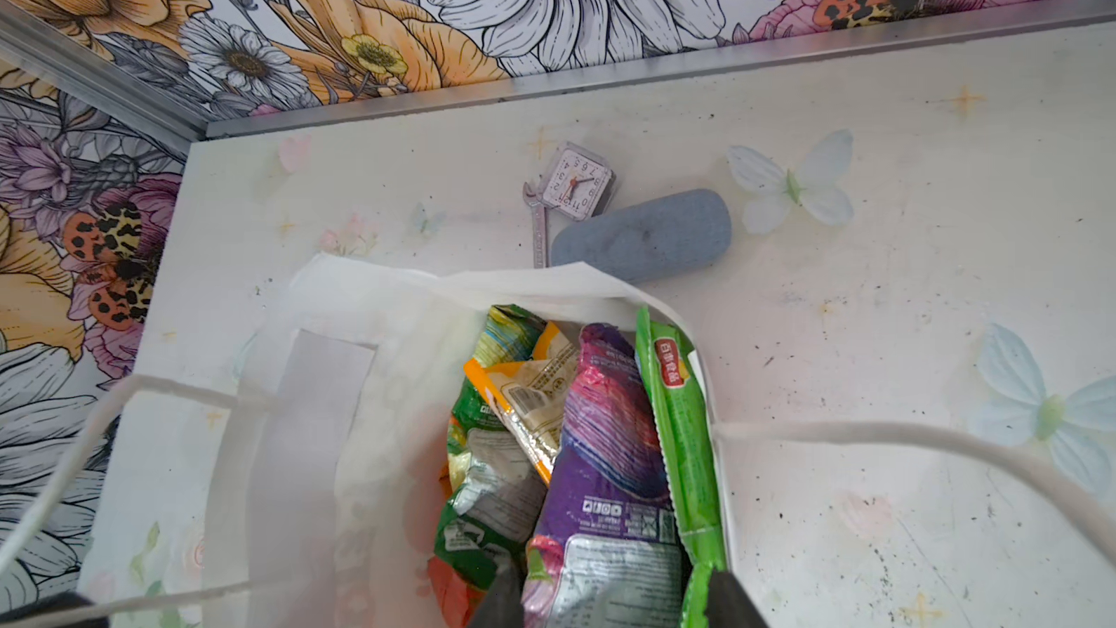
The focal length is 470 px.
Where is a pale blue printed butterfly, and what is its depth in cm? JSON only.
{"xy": [1114, 405], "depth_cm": 32.1}
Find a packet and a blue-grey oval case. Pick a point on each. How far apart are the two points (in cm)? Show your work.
Packet: pixel (660, 344), depth ≈ 19.6 cm
Blue-grey oval case: pixel (656, 239), depth ≈ 39.5 cm
Gap in the image plane ≈ 7.8 cm
Depth gap = 39.5 - 19.6 = 19.9 cm
Straight-line distance = sqrt(gap in the image plane^2 + depth gap^2) = sqrt(7.8^2 + 19.9^2) = 21.4 cm
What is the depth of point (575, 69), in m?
0.52
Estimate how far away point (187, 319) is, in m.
0.57
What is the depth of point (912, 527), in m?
0.34
